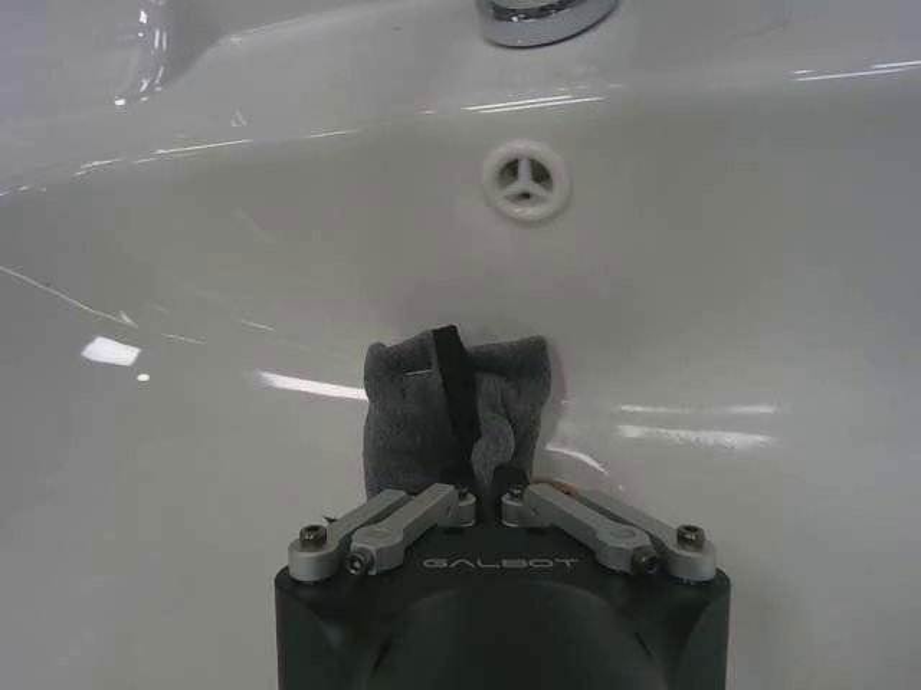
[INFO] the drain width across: 2.8 cm
